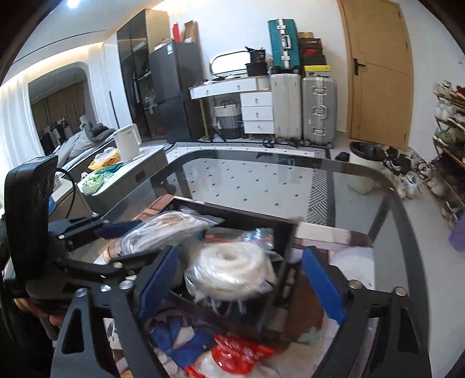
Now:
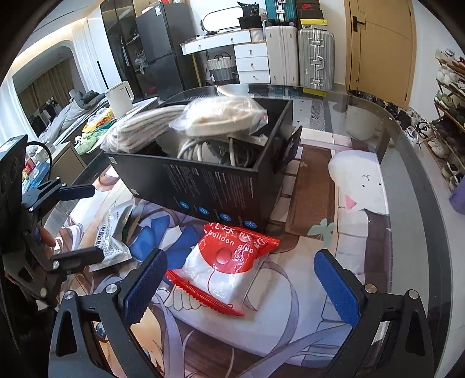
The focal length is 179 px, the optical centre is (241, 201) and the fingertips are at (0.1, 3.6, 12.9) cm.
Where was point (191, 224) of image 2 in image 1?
[203, 327]
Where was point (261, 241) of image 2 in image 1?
[260, 354]
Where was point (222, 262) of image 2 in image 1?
[230, 367]
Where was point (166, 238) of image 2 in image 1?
[180, 336]
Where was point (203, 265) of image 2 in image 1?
[216, 370]
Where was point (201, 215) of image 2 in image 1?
[211, 321]
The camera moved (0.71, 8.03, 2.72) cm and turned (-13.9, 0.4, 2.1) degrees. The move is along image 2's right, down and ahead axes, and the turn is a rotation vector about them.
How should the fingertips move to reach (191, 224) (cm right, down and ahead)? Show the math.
Same point in image 1: (203, 327)
Lens distortion: too large to triangulate
Depth by eye ≈ 16.7 cm
Right of the camera = (x - centre x) · depth / focal length = (191 - 241) · 16.7 / 179 = -4.7 cm
Down from the camera = (y - centre y) · depth / focal length = (224 - 201) · 16.7 / 179 = 2.1 cm
Offset = (right, down, depth) - fingertips = (-4.7, 2.1, 16.7) - (0.1, 3.6, 12.9) = (-4.8, -1.5, 3.8) cm
If I closed now, would that point be between the fingertips? no
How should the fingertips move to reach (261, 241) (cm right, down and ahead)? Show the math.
Same point in image 1: (260, 354)
Lens distortion: too large to triangulate
Depth by eye ≈ 12.3 cm
Right of the camera = (x - centre x) · depth / focal length = (261 - 241) · 12.3 / 179 = 1.4 cm
Down from the camera = (y - centre y) · depth / focal length = (241 - 201) · 12.3 / 179 = 2.7 cm
Offset = (right, down, depth) - fingertips = (1.4, 2.7, 12.3) - (0.1, 3.6, 12.9) = (1.3, -0.9, -0.6) cm
If I closed now, would that point be between the fingertips? maybe
